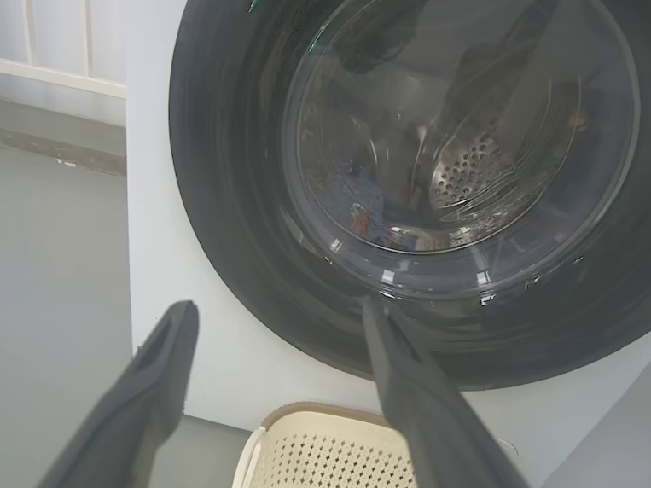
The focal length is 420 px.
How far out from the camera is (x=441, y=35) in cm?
34.8

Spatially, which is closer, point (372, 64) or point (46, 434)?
point (372, 64)

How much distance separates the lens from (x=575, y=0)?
314 millimetres

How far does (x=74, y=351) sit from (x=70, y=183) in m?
0.676

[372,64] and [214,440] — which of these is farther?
[214,440]

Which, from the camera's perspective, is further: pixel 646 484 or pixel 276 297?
pixel 646 484

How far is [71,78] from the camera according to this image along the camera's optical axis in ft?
3.891

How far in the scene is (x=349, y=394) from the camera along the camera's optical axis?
1.741 feet

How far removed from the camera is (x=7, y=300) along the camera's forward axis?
2.374 ft

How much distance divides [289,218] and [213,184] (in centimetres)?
8.4

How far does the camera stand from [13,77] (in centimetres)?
125.8

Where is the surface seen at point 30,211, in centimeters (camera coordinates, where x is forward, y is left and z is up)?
(99.5, 74.7, 8.4)

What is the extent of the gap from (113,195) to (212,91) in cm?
93.8

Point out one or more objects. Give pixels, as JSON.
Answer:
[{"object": "clothes", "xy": [383, 223]}]

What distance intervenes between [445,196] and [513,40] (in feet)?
0.462

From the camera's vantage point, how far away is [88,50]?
1.161 m

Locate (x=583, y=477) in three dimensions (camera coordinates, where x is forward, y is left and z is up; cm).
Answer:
(68.8, -43.2, -39.1)

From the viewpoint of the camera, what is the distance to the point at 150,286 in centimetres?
48.5
